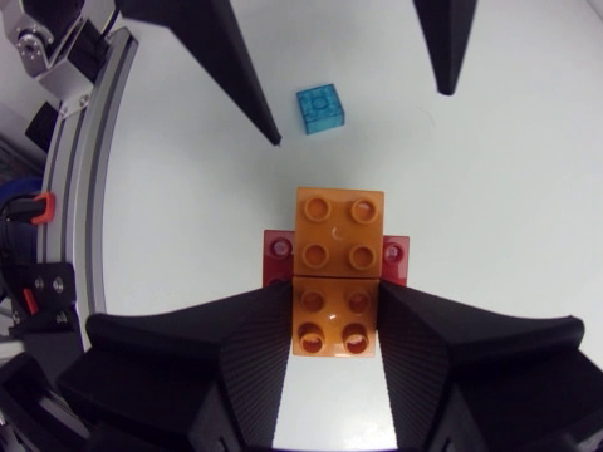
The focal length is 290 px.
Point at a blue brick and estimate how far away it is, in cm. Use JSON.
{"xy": [320, 111], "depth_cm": 20.9}
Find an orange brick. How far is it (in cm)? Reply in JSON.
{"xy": [334, 303], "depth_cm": 10.2}
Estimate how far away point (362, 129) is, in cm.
22.7
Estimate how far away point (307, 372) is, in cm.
18.7
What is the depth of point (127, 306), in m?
0.191
